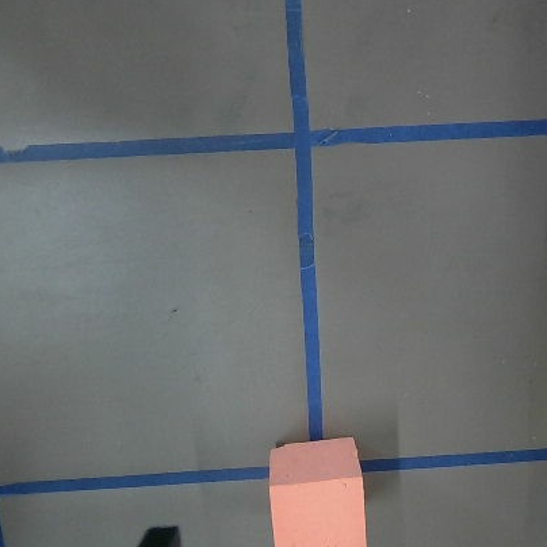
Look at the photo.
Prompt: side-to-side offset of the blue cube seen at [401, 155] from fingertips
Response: This photo doesn't show any blue cube.

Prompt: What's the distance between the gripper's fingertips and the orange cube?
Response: approximately 0.255 meters

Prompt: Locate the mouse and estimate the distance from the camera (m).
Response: I can't spot any mouse.

